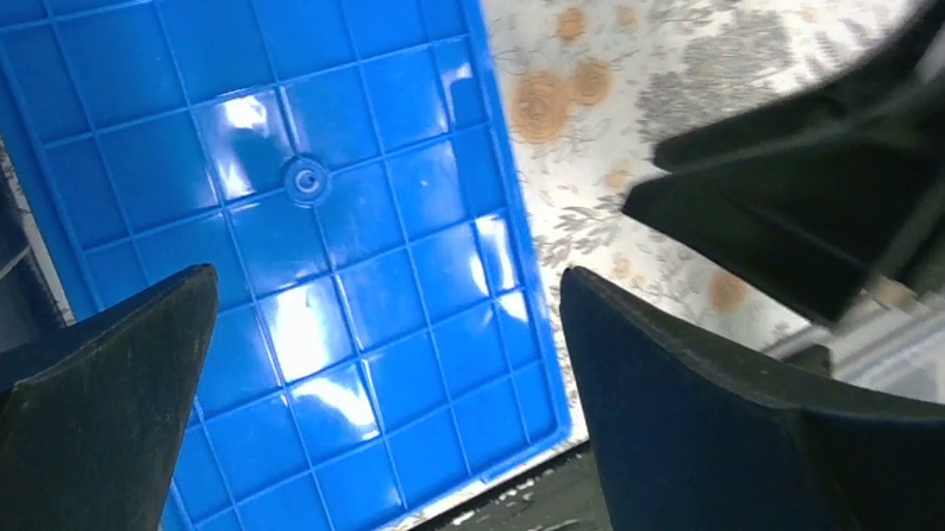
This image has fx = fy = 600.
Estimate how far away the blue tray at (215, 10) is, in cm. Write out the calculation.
Actual size ≈ 18.7 cm
Opposite edges: (36, 215), (501, 113)
Size in the image = √((501 − 36)² + (215 − 113)²) = 476 px
Depth = focal length × actual size ÷ size in the image = 600 × 18.7 ÷ 476 = 23.6 cm
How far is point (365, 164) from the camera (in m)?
0.248
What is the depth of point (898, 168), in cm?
18.2
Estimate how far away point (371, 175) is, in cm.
25.0
